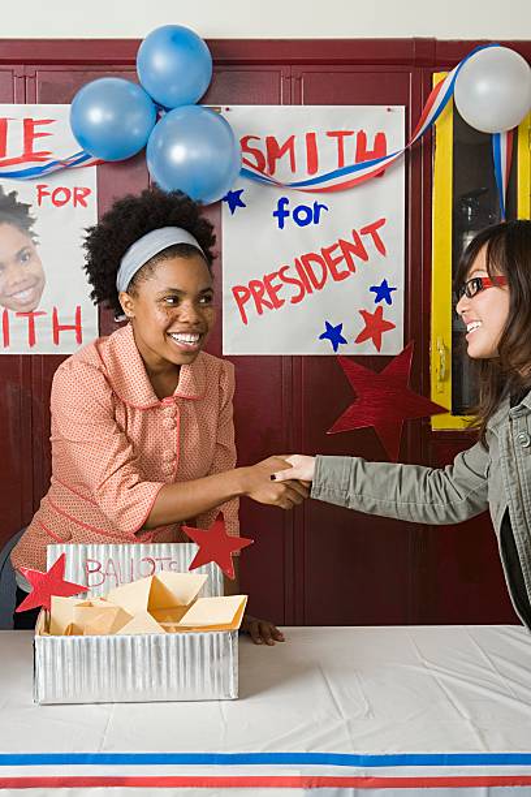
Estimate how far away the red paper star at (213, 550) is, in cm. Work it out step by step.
Opposite edges: (190, 540), (251, 540)
True span ≈ 12.3 cm
Apparent span = 251 − 190 = 61 px
Focal length ≈ 950 px
Depth = focal length × true span ÷ apparent span = 950 × 12.3 ÷ 61 = 191.6 cm
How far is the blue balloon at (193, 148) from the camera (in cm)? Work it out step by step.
Opposite edges: (202, 106), (202, 204)
True span ≈ 30.9 cm
Apparent span = 204 − 106 = 98 px
Depth = focal length × true span ÷ apparent span = 950 × 30.9 ÷ 98 = 299.5 cm
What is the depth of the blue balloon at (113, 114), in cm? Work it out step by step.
Opposite edges: (69, 119), (157, 119)
True span ≈ 28.3 cm
Apparent span = 157 − 69 = 88 px
Depth = focal length × true span ÷ apparent span = 950 × 28.3 ÷ 88 = 305.5 cm
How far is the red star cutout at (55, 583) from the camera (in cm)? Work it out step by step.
Opposite edges: (16, 612), (77, 584)
True span ≈ 12.7 cm
Apparent span = √((77 − 16)² + (612 − 584)²) = 67 px
Depth = focal length × true span ÷ apparent span = 950 × 12.7 ÷ 67 = 180.1 cm
